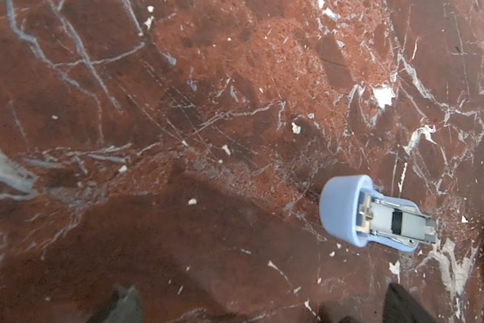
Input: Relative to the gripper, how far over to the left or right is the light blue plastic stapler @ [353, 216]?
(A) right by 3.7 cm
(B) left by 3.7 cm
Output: A
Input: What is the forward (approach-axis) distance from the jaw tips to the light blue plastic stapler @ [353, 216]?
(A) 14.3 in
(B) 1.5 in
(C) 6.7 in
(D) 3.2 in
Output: B
